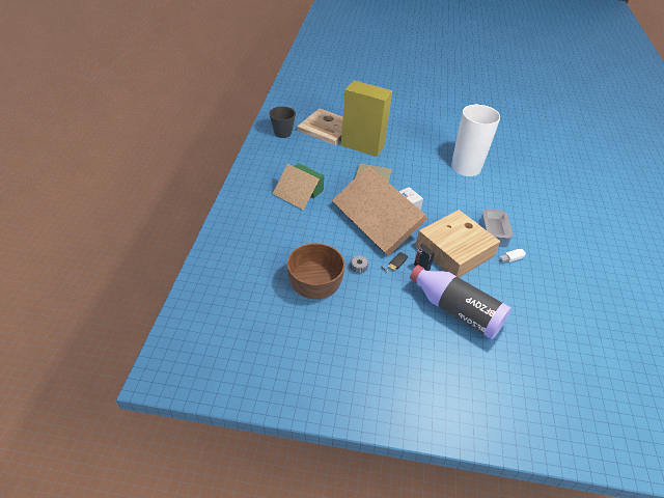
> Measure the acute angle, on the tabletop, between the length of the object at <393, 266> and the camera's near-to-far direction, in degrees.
34
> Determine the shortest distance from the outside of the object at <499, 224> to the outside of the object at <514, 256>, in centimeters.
2.2
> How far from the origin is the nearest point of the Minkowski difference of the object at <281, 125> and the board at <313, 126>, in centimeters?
1.3
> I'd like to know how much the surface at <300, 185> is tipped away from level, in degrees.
44
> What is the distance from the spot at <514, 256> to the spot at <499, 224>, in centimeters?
9.8
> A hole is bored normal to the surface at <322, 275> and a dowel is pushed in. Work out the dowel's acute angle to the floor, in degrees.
90
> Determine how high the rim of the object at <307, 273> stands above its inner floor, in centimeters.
4.2
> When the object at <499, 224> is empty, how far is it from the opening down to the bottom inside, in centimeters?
1.8
